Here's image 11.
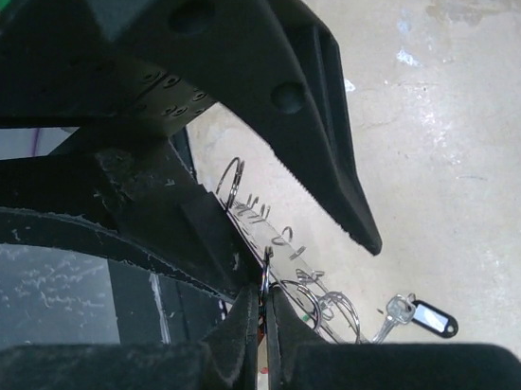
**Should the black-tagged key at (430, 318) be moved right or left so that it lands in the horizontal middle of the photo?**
left

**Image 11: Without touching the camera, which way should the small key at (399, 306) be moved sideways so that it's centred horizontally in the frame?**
left

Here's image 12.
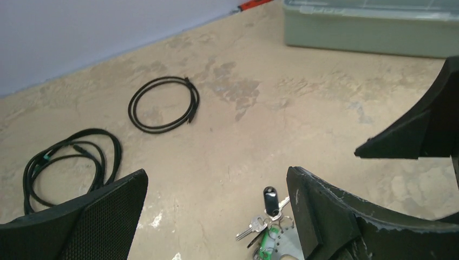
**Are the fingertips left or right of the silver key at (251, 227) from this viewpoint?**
left

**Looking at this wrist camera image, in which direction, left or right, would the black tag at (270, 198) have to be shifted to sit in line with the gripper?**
left

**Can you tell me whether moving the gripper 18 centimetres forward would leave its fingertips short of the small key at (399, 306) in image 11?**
no

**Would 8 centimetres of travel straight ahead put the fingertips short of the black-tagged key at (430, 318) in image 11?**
yes

